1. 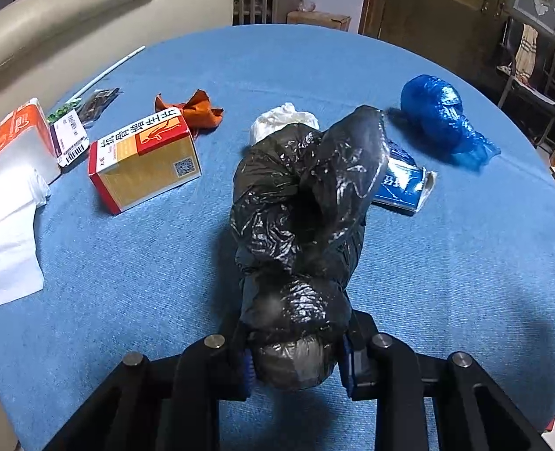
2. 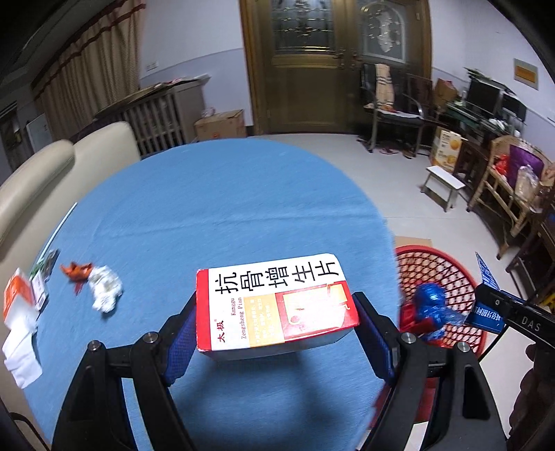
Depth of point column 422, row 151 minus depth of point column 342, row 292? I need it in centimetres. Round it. ~184 cm.
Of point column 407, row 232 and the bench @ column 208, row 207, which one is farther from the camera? Point column 407, row 232.
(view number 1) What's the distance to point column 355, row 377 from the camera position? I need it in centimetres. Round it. ~7 cm.
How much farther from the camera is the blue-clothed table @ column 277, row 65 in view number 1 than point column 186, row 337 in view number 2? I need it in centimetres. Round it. 27 cm.
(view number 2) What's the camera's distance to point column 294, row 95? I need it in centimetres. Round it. ~204 cm.
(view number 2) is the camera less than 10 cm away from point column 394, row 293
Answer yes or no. No.
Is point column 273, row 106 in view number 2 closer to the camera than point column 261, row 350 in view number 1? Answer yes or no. No.
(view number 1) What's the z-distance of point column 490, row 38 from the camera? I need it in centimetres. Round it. ~135 cm.
